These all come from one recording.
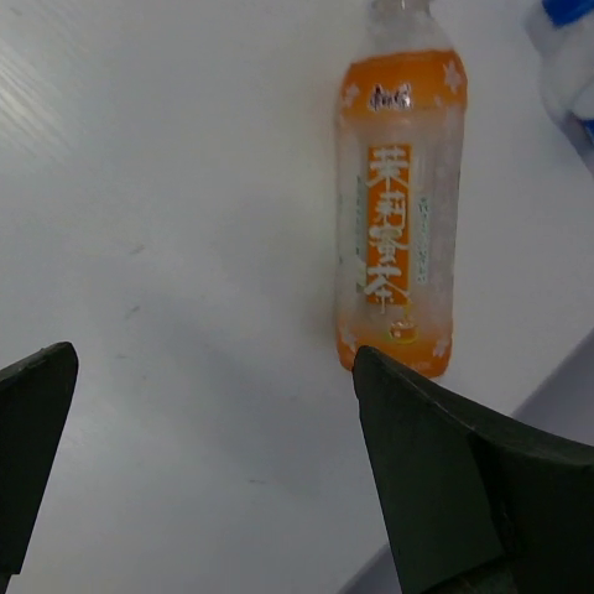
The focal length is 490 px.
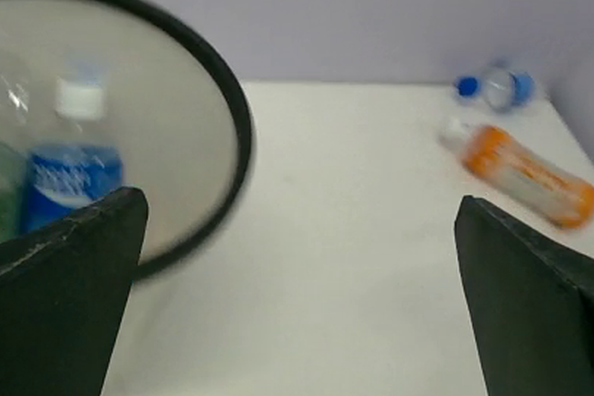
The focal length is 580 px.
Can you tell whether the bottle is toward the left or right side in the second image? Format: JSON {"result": "left"}
